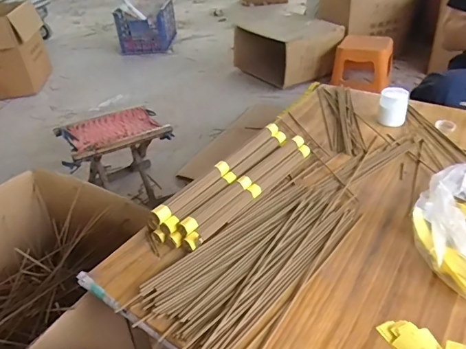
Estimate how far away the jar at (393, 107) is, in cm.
86.7
